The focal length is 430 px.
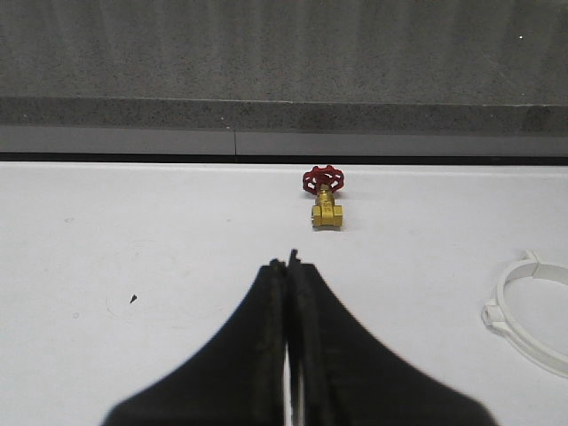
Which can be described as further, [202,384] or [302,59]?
[302,59]

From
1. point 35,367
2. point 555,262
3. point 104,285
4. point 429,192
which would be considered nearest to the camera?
point 35,367

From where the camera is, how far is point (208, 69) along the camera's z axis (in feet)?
1.999

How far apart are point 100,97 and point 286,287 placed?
1.637 feet

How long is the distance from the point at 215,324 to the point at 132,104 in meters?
0.297

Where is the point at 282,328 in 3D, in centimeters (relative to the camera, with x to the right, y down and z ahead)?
(0.0, 2.8, 9.0)

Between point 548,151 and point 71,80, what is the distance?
64.4 centimetres

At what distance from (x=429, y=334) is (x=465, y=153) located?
0.295 meters

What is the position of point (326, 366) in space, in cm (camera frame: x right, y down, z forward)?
(0.7, 2.8, 7.0)

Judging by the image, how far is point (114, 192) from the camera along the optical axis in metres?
0.548

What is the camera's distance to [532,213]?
0.533 meters

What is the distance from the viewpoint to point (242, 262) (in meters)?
0.462

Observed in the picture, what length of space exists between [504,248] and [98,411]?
42.8 cm

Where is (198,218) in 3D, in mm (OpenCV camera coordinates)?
(-102, 30, 513)

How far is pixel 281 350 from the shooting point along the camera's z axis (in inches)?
3.32

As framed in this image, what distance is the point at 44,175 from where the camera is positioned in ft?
1.873

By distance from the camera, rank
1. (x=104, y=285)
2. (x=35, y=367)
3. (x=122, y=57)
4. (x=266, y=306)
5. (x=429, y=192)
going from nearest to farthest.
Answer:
(x=266, y=306), (x=35, y=367), (x=104, y=285), (x=429, y=192), (x=122, y=57)

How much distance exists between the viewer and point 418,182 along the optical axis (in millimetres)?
576

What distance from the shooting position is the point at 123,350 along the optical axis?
38.0 centimetres

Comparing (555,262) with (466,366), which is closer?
(466,366)

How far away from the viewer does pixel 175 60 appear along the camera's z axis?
2.062 feet

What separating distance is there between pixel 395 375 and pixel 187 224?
1.500 feet
